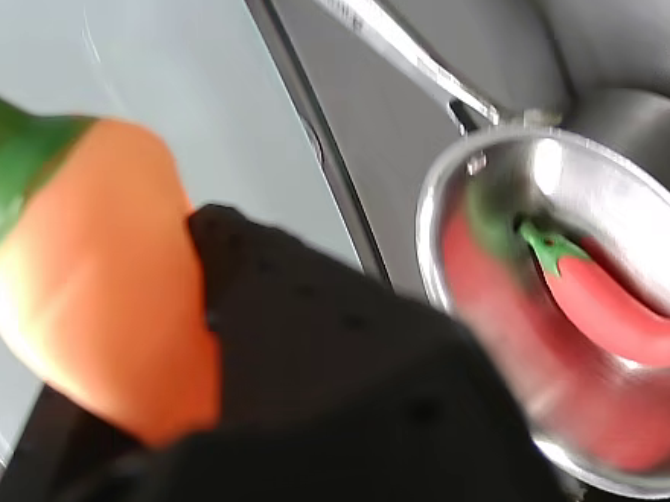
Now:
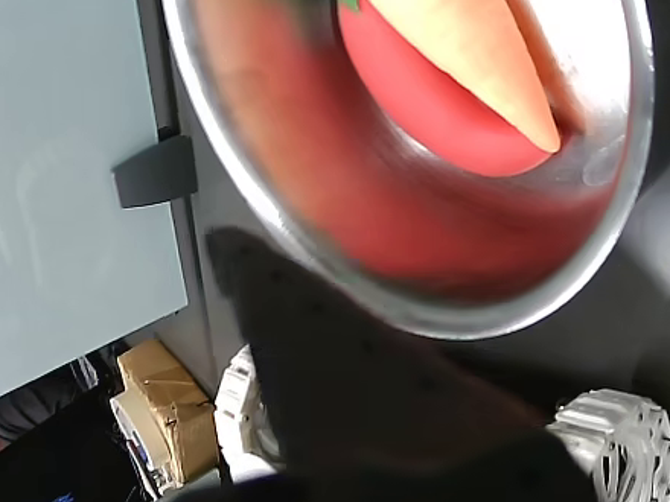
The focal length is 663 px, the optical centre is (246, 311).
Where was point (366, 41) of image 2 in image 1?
[572, 296]
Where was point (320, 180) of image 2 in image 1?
[564, 404]
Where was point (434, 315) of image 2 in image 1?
[657, 483]
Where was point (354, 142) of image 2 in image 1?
[577, 367]
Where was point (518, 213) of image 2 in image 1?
out of view
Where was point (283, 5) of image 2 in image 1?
[508, 279]
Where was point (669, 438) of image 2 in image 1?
out of view
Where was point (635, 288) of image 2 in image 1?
out of view
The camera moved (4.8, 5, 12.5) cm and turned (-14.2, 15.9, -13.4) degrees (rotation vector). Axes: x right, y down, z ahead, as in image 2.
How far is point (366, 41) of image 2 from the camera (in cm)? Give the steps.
In image 1: (572, 296)
Lens distortion: too large to triangulate
Depth by eye ≈ 26.6 cm
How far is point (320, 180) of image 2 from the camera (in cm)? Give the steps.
In image 1: (564, 404)
Lens distortion: too large to triangulate
Depth by eye ≈ 28.4 cm
